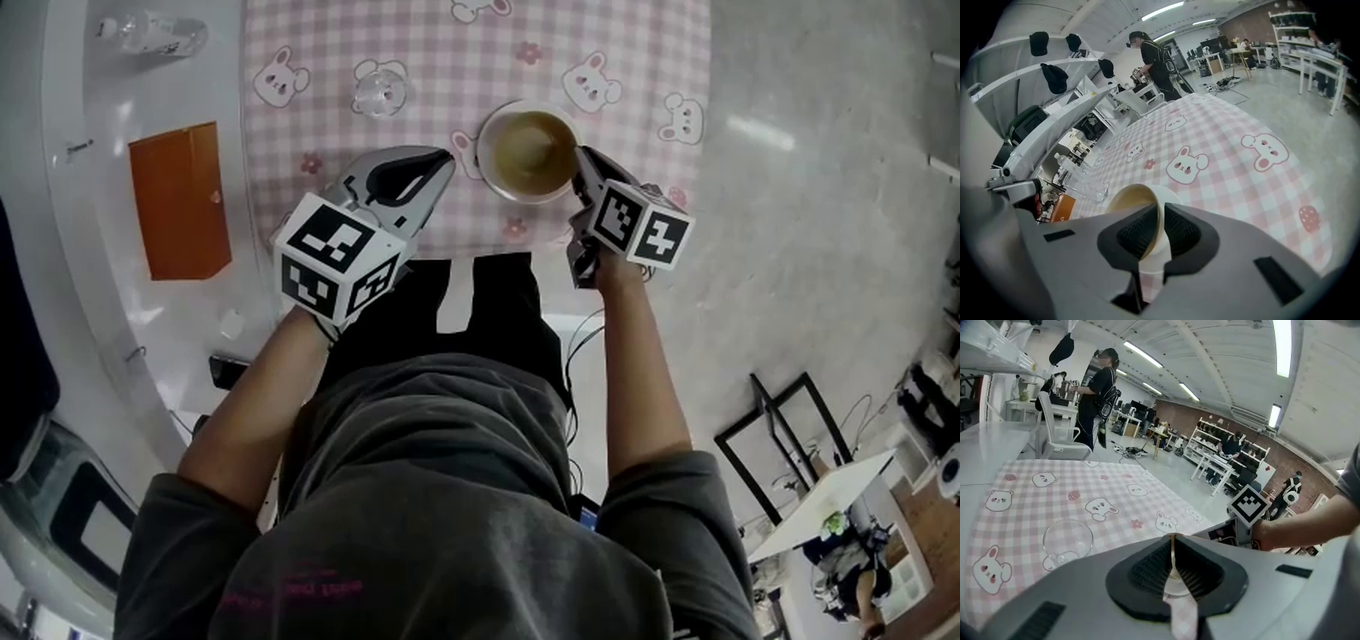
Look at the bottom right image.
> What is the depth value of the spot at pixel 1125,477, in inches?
20.0 in.
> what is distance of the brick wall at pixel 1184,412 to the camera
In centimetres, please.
489.6 cm.
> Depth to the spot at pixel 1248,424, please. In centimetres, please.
333.1 cm.
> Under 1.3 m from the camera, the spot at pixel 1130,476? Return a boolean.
True
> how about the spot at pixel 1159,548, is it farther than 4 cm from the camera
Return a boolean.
True
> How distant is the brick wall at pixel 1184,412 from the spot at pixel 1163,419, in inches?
41.5 in.
